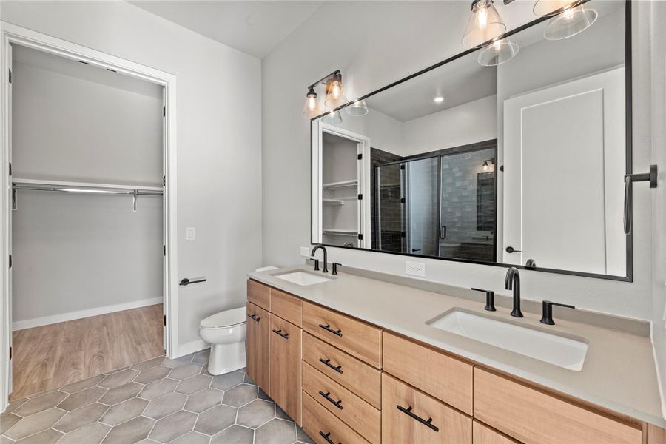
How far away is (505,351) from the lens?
83 centimetres

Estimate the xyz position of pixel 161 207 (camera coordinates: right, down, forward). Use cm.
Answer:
(-241, -20, 389)

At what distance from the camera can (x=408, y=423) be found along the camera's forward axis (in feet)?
3.25

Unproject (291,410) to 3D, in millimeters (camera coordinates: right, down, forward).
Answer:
(-231, 1061, 1559)

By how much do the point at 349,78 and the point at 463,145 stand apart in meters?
1.07

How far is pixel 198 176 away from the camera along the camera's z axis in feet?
8.61

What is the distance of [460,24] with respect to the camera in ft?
4.59

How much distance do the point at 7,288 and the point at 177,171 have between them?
134 centimetres

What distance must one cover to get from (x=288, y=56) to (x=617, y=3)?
7.61 feet

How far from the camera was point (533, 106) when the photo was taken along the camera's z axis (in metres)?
1.15

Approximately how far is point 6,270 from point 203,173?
1.46 meters

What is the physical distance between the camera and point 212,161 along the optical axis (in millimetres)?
2711

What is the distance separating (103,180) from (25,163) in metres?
0.66

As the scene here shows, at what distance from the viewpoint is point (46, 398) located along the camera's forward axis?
1.88m

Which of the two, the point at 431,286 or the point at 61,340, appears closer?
the point at 431,286

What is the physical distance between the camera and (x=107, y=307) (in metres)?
3.52

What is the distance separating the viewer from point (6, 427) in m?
1.62

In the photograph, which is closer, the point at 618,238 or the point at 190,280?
the point at 618,238

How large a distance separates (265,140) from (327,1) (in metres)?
1.37

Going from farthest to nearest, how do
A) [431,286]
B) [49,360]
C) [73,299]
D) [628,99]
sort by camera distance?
[73,299] → [49,360] → [431,286] → [628,99]

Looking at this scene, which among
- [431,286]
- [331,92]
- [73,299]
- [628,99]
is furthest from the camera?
[73,299]

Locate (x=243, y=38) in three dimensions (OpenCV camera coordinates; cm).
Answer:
(-87, -177, 267)

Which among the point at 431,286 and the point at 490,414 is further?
the point at 431,286
